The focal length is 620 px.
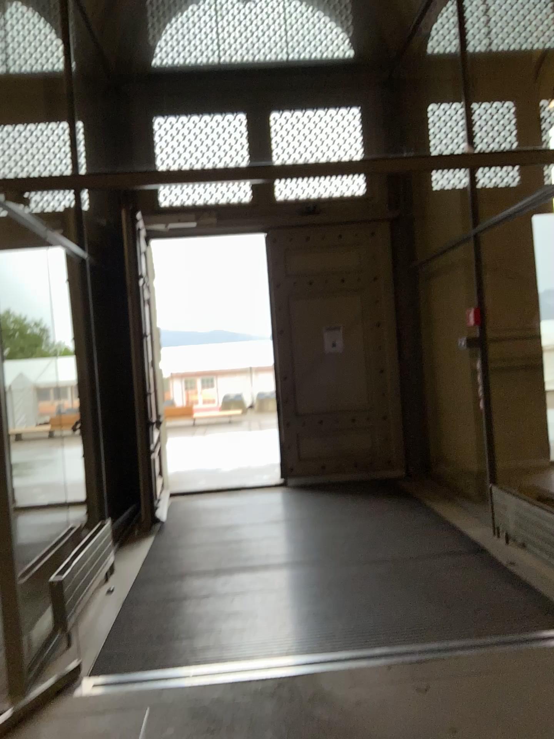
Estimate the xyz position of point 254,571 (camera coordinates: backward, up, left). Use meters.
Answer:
(-4.23, -1.39, 0.17)

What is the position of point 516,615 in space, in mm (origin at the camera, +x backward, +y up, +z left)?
(-3270, -1307, -1259)

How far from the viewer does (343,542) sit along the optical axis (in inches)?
186

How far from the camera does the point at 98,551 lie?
13.4ft

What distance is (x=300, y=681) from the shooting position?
9.00ft

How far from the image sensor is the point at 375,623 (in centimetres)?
328

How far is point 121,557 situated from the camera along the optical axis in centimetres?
486

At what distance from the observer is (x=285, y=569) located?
13.9ft

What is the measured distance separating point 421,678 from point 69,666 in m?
1.71

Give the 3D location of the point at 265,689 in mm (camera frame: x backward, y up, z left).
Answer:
(-2697, -1404, 55)

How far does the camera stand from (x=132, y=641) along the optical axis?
331cm

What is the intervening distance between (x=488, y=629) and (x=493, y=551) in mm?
1204

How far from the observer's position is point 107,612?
3.75 metres

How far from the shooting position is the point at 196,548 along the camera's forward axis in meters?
4.85
